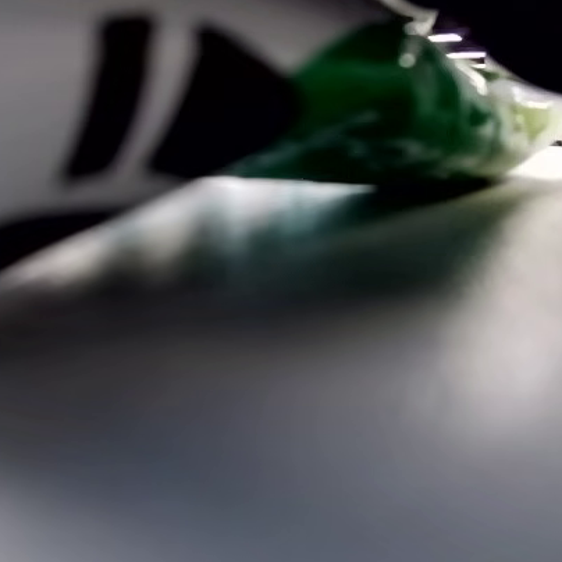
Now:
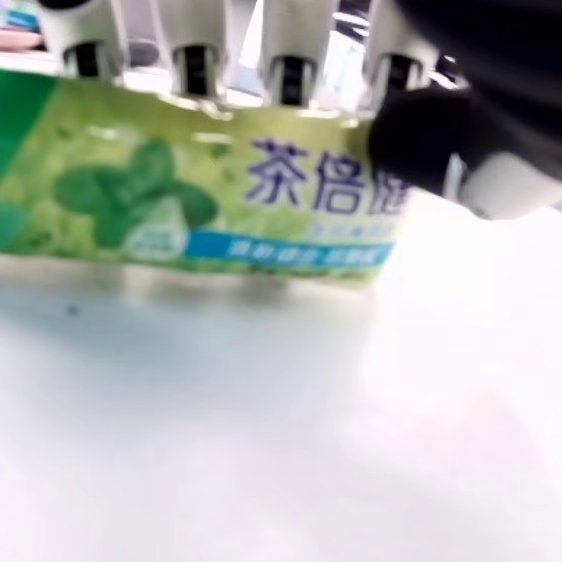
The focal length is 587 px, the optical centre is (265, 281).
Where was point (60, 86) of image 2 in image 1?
moved
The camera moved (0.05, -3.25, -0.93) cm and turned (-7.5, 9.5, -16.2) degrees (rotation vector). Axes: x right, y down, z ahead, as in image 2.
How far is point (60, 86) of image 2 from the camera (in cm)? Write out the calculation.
Match in image 1: it moved, so can't triangulate
Depth by eye ≈ 11.6 cm
